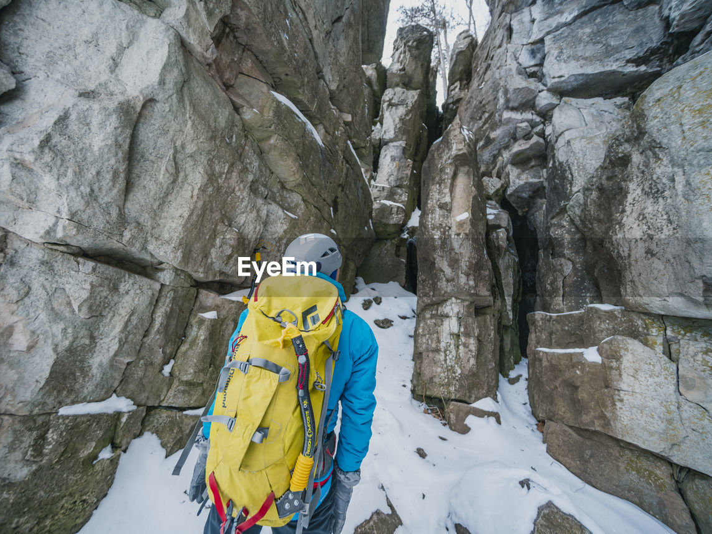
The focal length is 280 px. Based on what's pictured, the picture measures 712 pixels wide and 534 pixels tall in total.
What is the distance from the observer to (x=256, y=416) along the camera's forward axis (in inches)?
60.2

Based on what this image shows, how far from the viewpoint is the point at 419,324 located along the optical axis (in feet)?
23.4

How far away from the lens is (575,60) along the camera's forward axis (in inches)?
421

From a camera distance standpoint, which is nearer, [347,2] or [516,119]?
[347,2]

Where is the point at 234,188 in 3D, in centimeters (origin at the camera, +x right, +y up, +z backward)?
(-225, 144, -495)

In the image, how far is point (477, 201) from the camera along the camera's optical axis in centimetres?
779

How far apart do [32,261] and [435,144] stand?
868cm

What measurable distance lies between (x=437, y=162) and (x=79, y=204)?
7684 mm

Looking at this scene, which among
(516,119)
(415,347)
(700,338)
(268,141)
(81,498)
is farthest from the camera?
(516,119)

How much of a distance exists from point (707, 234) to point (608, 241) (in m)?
1.50

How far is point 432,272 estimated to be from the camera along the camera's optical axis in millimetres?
7483

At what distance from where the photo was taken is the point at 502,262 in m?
9.18

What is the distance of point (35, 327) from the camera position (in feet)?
8.96

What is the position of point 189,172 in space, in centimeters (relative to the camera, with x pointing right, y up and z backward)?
(-255, 144, -406)

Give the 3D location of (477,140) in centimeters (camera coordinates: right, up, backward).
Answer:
(572, 605, -1364)

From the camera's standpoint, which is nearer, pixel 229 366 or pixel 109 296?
pixel 229 366

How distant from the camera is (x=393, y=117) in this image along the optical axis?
14.0 meters

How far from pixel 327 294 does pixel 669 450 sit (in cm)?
540

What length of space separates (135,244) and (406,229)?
35.5 feet

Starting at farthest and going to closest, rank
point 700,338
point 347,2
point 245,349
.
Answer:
point 347,2
point 700,338
point 245,349

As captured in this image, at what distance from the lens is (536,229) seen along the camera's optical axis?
10586mm

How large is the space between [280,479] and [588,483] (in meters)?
5.51

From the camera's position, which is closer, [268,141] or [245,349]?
[245,349]
